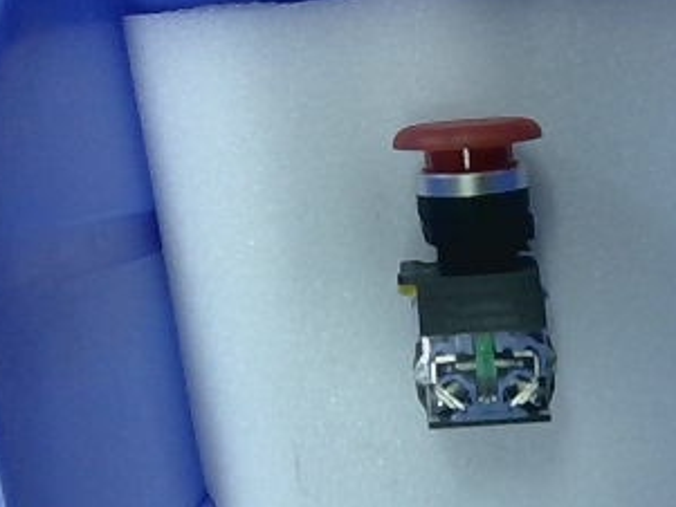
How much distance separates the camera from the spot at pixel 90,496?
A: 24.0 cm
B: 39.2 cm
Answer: A: 24.0 cm
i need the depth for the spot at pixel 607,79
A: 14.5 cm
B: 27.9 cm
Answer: B: 27.9 cm
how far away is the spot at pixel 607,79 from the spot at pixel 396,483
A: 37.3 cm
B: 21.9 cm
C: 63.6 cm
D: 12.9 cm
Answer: D: 12.9 cm
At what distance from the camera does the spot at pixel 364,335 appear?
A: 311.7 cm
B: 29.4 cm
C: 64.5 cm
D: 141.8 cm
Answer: B: 29.4 cm
